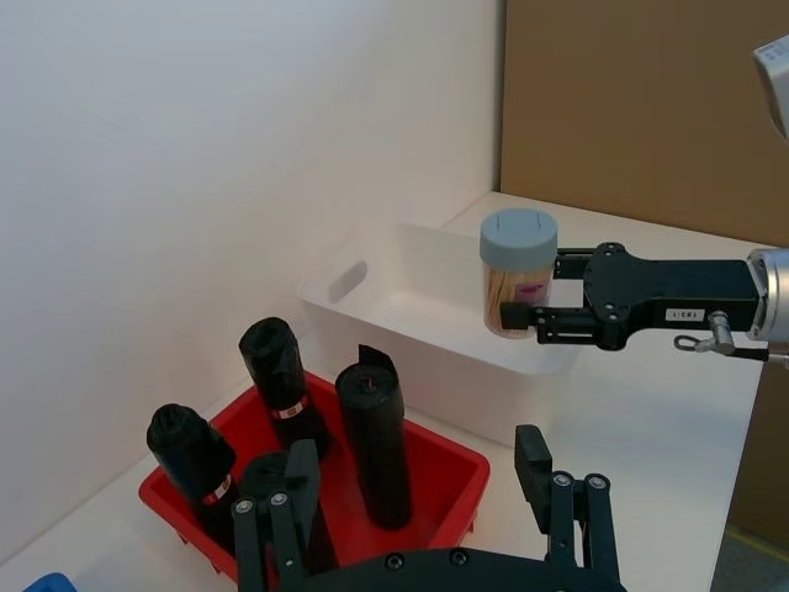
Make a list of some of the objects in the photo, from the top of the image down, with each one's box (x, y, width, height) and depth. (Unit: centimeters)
- white plastic bin: [300, 224, 278, 221]; 69.1 cm
- black plastic bag roll: [239, 317, 91, 142]; 38.2 cm
- black plastic bag roll: [335, 345, 77, 185]; 33.6 cm
- red plastic tray: [139, 375, 350, 206]; 41.4 cm
- black plastic bag roll: [147, 403, 92, 151]; 33.8 cm

